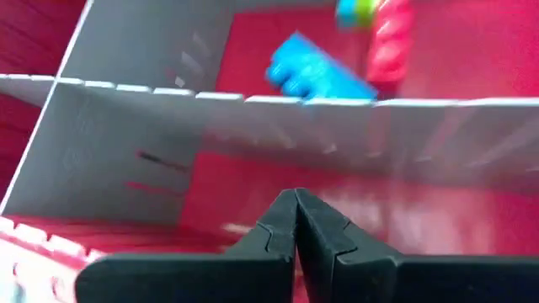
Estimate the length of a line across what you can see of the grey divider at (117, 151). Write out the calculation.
Real size ≈ 16.4 cm
Opposite edges: (30, 146), (193, 156)
Size in pixels = √((193 − 30)² + (156 − 146)²) = 163 px
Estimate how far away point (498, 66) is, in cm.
27.9
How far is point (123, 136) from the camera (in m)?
0.250
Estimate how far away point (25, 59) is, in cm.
30.2
